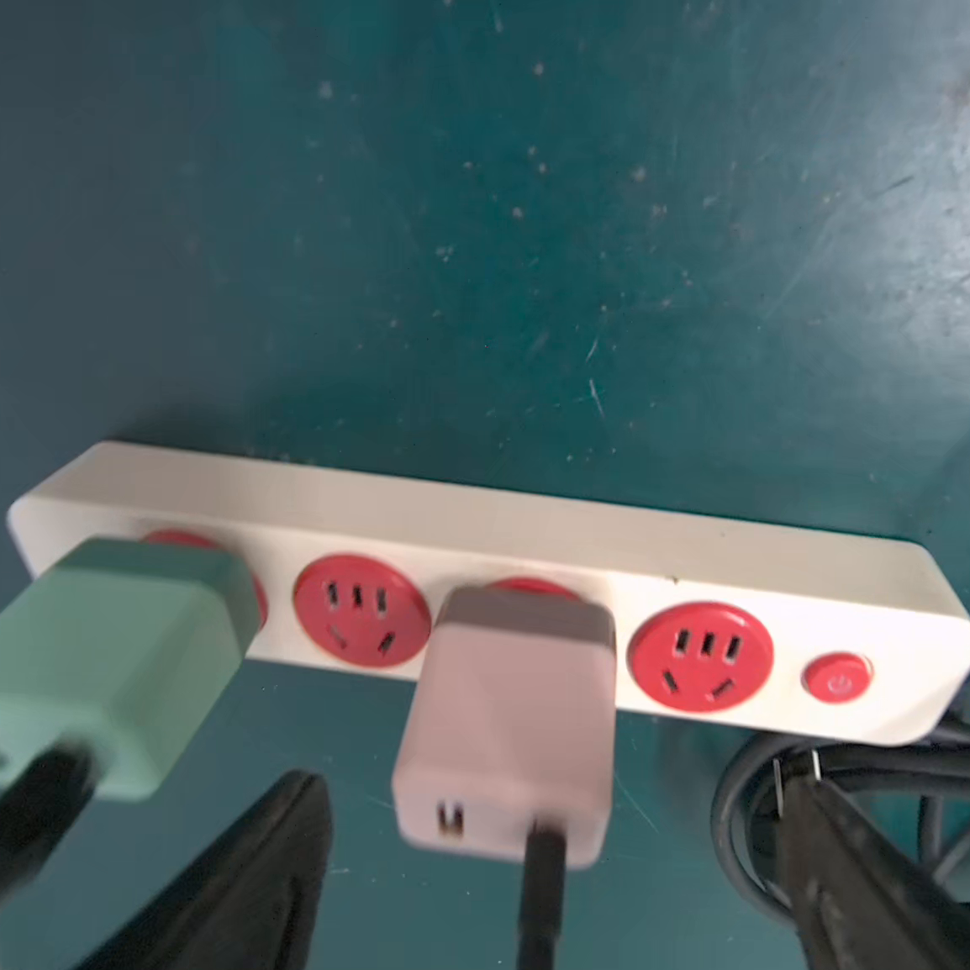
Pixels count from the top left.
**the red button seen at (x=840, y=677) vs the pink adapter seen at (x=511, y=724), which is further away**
red button

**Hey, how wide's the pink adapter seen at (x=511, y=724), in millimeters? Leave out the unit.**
42

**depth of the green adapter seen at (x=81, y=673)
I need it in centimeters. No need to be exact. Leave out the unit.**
11

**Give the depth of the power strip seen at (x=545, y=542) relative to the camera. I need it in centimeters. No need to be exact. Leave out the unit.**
14

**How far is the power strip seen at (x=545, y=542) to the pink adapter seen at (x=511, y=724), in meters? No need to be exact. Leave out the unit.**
0.04

